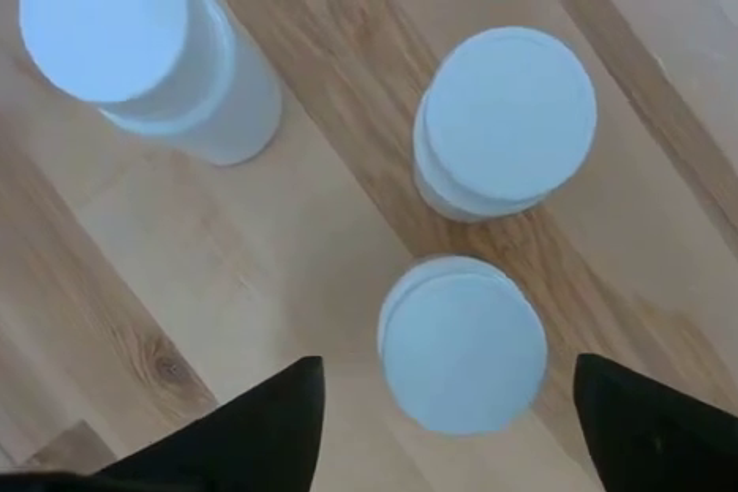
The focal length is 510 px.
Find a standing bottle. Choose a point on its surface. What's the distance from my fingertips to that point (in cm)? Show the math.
Where the fingertips would meet: at (455, 378), depth: about 11.0 cm
Standing bottle: at (462, 348), depth: about 10.8 cm
Ahead = object depth - fingertip depth = 10.8 - 11.0 = -0.2 cm
Right of the fingertips: about 0.1 cm
Down from the fingertips: about -0.7 cm
Straight-line distance = sqrt(ahead^2 + right^2 + down^2) = sqrt((-0.2)^2 + 0.1^2 + (-0.7)^2) = 0.7 cm
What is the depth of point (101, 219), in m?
0.177
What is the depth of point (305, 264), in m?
0.178
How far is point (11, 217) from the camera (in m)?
0.178
